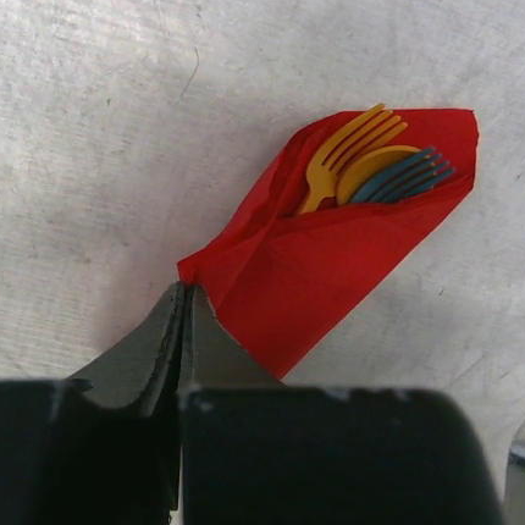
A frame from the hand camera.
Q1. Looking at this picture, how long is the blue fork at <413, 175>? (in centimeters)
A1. around 4.5 centimeters

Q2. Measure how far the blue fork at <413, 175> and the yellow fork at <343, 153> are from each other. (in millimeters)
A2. around 34 millimeters

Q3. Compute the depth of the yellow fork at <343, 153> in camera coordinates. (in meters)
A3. around 0.216 meters

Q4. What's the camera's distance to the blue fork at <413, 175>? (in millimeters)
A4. around 218 millimeters

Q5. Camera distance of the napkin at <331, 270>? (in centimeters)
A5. around 22.8 centimeters

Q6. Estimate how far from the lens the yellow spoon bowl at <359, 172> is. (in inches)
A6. around 8.5 inches

